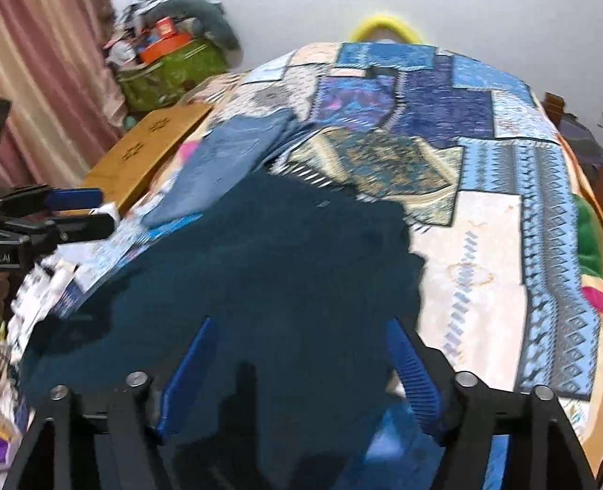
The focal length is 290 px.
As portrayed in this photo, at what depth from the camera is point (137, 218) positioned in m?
0.491

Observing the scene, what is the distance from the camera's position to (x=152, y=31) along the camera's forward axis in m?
1.193

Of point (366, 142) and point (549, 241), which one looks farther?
point (366, 142)

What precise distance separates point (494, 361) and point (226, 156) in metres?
0.481

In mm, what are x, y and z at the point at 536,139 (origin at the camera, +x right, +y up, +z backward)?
(385, 175, -335)

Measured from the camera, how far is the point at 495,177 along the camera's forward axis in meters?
0.341

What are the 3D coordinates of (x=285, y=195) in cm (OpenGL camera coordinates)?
(-1.5, 4.5, -26.6)

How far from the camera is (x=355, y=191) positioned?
36.3cm

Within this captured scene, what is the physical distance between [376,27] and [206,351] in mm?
1526

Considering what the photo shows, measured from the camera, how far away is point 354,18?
1.101 meters

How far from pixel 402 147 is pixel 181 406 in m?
0.441

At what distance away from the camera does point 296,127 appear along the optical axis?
1.617ft

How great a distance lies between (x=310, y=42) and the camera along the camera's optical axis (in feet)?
4.274

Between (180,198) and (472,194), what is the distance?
0.446 metres

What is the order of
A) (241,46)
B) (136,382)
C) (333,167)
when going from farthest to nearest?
(241,46), (333,167), (136,382)

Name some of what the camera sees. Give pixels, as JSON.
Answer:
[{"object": "teal pants", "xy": [261, 275]}]

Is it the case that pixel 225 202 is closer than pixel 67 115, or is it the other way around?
pixel 225 202

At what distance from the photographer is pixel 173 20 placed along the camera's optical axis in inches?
44.51
